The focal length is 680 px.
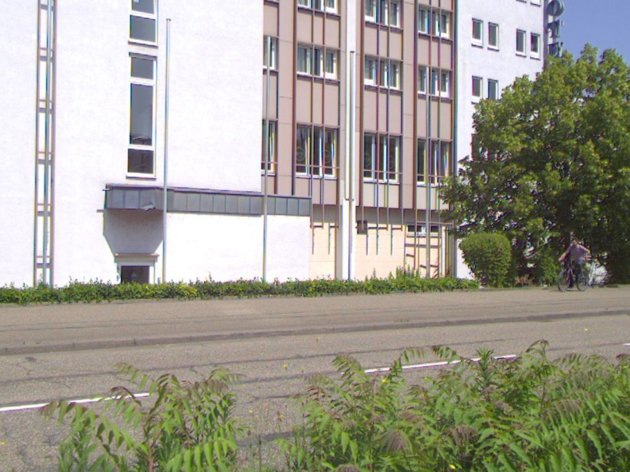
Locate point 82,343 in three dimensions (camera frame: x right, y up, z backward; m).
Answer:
(-3.58, -1.60, -10.13)

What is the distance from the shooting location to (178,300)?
15.5 meters

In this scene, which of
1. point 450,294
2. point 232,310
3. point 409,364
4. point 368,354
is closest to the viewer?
point 409,364

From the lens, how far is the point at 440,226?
29207 mm

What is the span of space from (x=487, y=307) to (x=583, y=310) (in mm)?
2655

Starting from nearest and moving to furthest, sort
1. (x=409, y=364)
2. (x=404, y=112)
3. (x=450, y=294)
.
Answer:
(x=409, y=364) → (x=450, y=294) → (x=404, y=112)

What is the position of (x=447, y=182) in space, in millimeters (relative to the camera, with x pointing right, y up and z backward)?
(5300, 2121, -28911)

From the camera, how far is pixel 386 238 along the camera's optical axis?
3415 cm

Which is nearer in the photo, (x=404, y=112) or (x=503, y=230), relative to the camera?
(x=503, y=230)

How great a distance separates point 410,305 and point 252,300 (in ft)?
12.1

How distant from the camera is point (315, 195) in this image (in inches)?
1221

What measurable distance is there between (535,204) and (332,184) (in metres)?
8.78

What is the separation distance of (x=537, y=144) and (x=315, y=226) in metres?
9.84

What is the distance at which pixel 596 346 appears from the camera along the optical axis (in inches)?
453

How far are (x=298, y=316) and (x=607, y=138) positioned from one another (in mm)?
17821

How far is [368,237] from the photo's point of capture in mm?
33459

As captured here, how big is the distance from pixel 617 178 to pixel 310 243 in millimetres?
12400

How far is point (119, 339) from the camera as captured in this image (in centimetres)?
1052

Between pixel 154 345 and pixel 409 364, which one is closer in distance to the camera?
pixel 409 364

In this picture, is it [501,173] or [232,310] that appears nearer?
[232,310]

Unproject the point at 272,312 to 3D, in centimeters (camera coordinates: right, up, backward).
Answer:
(-92, -152, -1411)

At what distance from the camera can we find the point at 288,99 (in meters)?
30.0

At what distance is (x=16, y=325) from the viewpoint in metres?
10.7
